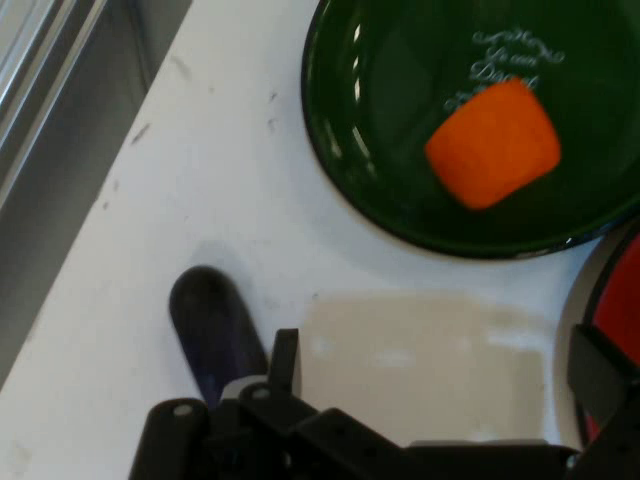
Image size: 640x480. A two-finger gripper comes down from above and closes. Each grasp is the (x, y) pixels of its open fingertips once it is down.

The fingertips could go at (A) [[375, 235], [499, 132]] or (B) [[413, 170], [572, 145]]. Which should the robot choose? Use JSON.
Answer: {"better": "B", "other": "finger_hits_object"}

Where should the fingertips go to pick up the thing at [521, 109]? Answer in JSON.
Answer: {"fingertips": [[429, 200], [560, 112]]}

